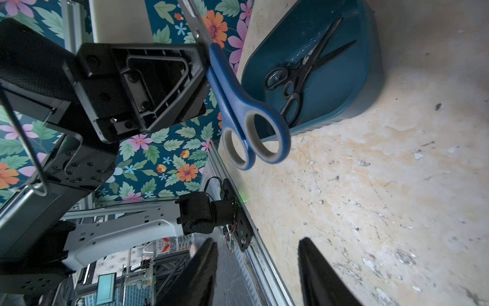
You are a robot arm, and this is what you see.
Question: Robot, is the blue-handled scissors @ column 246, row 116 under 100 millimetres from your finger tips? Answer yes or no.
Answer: yes

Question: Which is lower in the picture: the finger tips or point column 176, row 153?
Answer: the finger tips

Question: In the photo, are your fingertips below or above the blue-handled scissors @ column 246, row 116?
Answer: below

